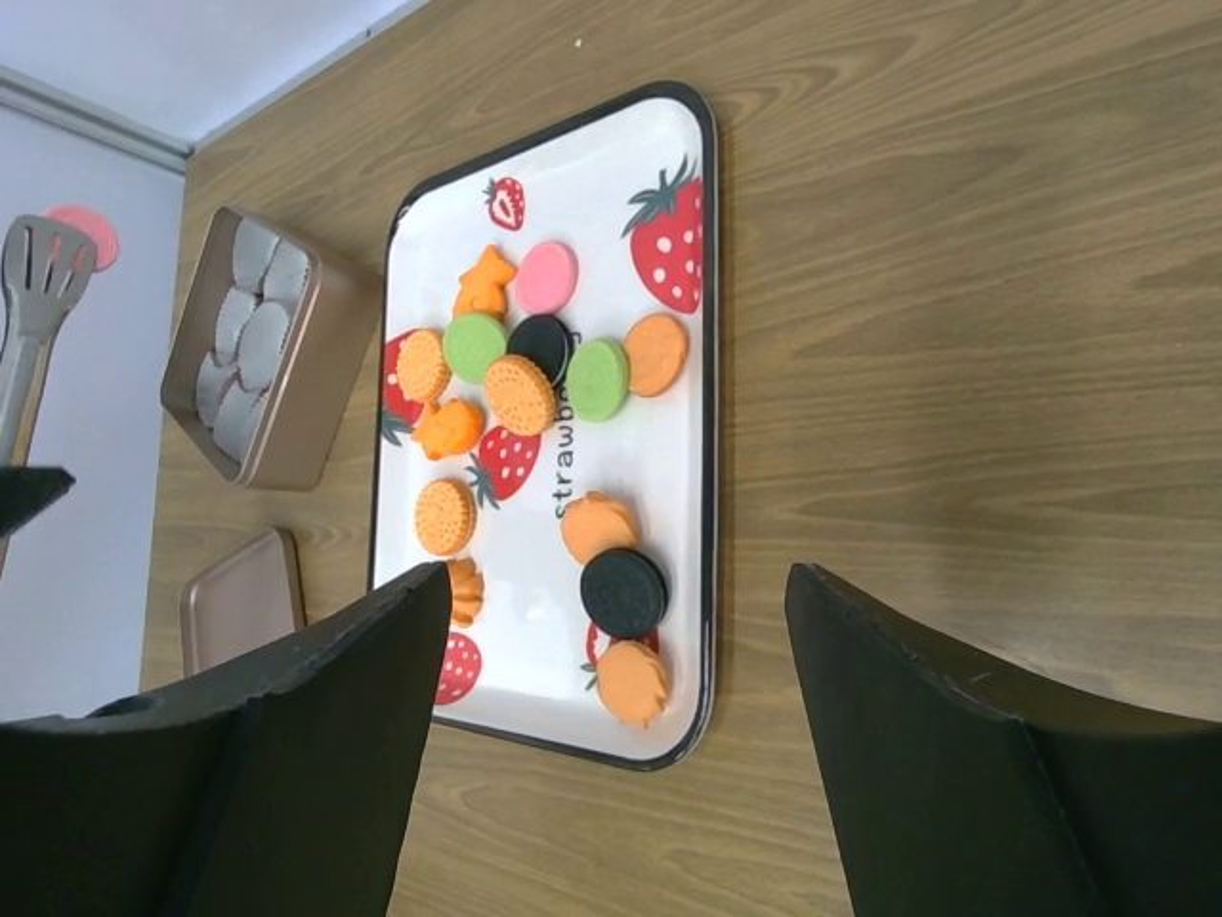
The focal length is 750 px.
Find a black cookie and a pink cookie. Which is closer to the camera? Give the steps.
Black cookie: pixel (625, 593), depth: about 36.8 cm
Pink cookie: pixel (545, 281), depth: about 44.1 cm
Compare the depths: 36.8 < 44.1
Closer: black cookie
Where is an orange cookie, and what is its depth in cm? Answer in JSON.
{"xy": [443, 505], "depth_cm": 46.8}
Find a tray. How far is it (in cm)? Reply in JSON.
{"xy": [531, 644], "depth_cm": 42.7}
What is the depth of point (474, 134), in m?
0.510
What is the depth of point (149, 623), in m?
0.748
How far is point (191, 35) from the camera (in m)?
0.650
